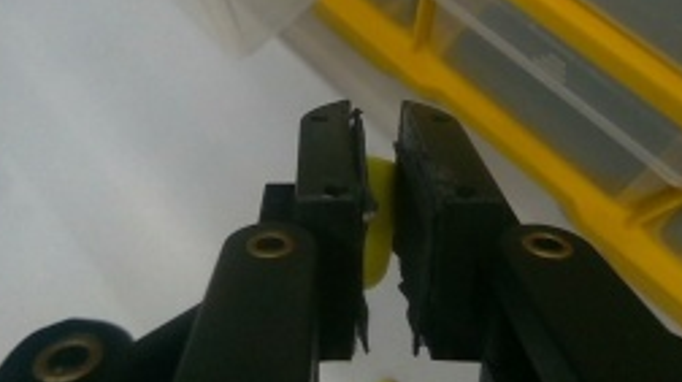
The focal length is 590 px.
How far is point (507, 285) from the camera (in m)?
0.067
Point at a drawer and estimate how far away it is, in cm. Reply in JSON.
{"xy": [626, 144], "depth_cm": 19.0}
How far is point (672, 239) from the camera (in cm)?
23.1
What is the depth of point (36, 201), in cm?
29.7
